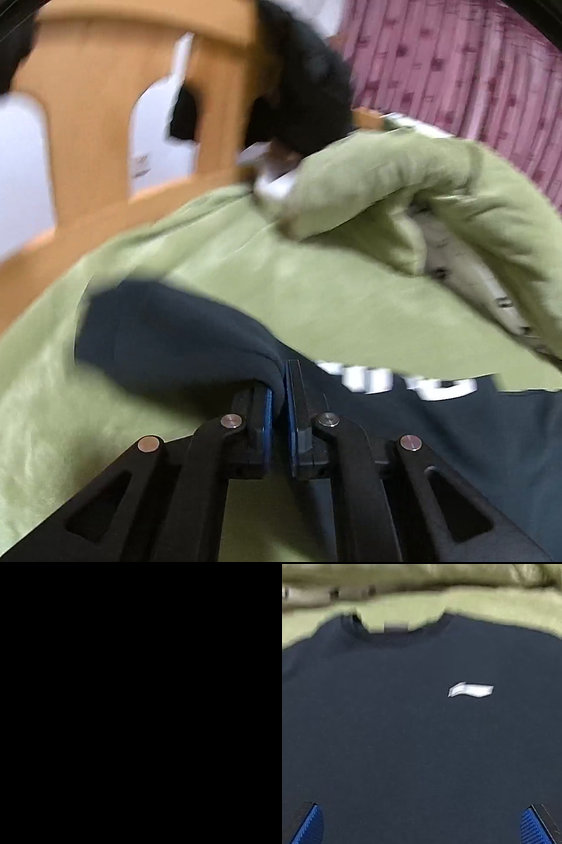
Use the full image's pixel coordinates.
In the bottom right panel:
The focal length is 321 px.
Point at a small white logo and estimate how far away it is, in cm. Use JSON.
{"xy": [469, 691], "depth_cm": 33.5}
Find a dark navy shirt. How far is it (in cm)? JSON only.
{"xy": [416, 745], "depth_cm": 29.3}
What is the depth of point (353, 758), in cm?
29.1
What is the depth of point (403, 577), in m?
0.52
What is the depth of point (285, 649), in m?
0.47
